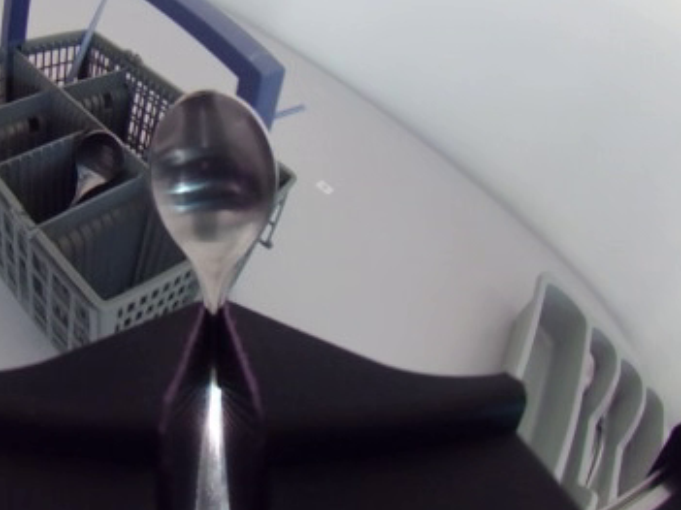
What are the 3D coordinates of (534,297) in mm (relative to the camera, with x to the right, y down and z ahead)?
(211, 50, 443)

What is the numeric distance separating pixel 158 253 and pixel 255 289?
0.119 meters

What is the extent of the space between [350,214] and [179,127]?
38.2cm

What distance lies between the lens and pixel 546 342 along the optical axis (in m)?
0.482

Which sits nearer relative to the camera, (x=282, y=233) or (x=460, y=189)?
(x=282, y=233)

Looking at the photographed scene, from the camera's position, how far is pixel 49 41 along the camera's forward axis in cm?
25.0

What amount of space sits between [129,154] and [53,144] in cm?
4.7

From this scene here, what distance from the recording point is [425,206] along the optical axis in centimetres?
54.8

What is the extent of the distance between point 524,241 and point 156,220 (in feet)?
1.796

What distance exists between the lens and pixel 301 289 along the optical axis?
0.372 meters

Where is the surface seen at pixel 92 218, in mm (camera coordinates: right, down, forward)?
(-124, -17, 197)

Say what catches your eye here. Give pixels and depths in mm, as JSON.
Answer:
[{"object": "spoon", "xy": [212, 187], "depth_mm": 93}]

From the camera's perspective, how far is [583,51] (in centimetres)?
50.7

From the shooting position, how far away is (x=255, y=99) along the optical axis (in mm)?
154

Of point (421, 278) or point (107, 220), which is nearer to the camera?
point (107, 220)

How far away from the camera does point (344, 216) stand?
18.16 inches

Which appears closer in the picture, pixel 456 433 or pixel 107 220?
pixel 456 433

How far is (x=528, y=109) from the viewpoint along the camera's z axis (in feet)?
1.927
